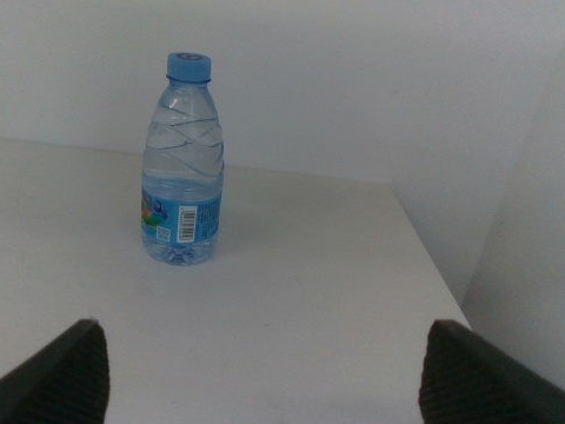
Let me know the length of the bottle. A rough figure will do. 17 centimeters
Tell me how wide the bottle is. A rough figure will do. 6 centimeters
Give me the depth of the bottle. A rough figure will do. 41 centimeters
